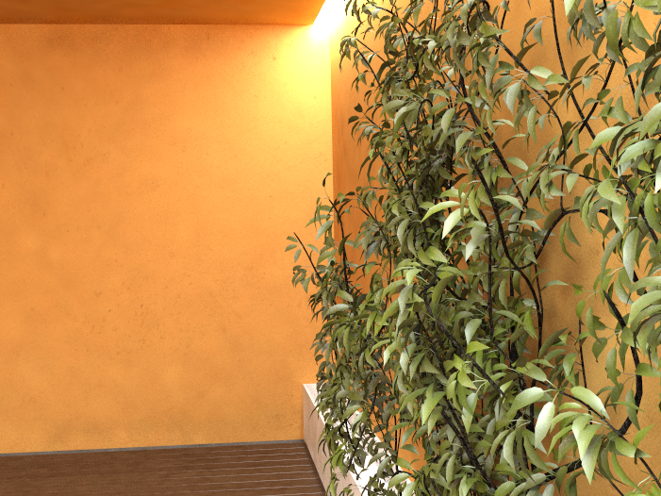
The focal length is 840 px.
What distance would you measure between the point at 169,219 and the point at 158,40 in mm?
1278

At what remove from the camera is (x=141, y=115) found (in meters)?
5.86

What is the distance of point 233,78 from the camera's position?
594cm

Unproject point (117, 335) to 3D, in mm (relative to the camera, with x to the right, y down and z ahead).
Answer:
(-1510, 617, 5896)

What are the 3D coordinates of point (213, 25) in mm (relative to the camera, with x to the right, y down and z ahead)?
(-838, -1592, 5904)

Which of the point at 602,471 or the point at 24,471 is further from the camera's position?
the point at 24,471

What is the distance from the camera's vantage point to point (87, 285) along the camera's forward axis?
19.2ft

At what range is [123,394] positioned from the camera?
592 centimetres

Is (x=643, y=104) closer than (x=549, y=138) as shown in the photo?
Yes

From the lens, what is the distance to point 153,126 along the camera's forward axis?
5875 millimetres

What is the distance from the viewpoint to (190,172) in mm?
5923

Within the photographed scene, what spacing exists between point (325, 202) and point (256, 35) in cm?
130

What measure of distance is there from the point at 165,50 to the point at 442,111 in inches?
157

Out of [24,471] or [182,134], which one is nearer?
[24,471]

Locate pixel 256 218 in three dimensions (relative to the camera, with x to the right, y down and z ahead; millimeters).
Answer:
(-531, -215, 6004)

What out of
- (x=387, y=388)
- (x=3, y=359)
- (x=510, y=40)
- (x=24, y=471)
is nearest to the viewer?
(x=510, y=40)

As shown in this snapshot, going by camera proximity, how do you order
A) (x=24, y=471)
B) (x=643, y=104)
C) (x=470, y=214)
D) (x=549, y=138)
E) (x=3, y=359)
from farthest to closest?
1. (x=3, y=359)
2. (x=24, y=471)
3. (x=549, y=138)
4. (x=470, y=214)
5. (x=643, y=104)

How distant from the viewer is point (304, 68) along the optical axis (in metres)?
6.01

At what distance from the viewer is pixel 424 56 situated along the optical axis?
2177 millimetres

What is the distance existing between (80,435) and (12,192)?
1769mm

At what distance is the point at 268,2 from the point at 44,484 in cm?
332

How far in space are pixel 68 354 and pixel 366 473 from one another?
8.20ft

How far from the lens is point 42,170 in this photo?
5.78 meters
